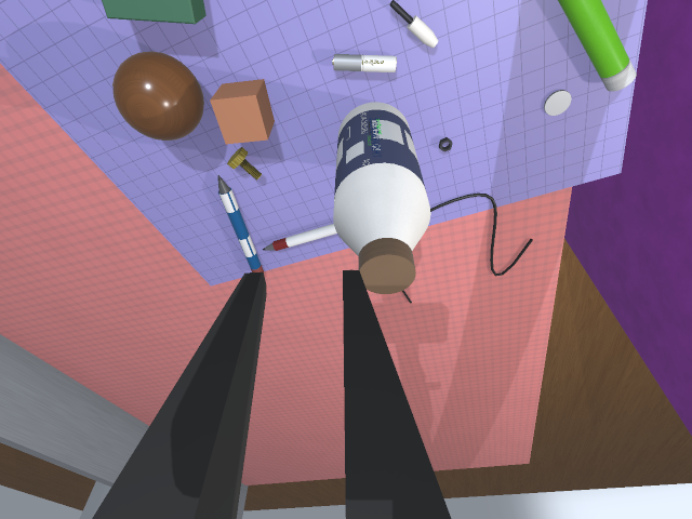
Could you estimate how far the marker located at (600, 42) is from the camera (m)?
0.239 m
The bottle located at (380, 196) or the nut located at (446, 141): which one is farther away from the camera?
the nut
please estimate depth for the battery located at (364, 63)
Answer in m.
0.256 m
